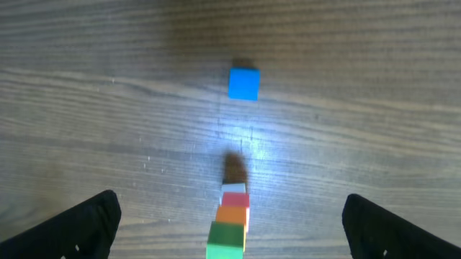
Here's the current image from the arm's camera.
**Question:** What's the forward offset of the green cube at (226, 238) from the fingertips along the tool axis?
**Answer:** 4.0 cm

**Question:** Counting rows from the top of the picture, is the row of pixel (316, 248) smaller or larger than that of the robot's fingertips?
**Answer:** larger

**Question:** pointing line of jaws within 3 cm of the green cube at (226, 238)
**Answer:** no

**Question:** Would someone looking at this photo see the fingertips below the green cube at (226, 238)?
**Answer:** no

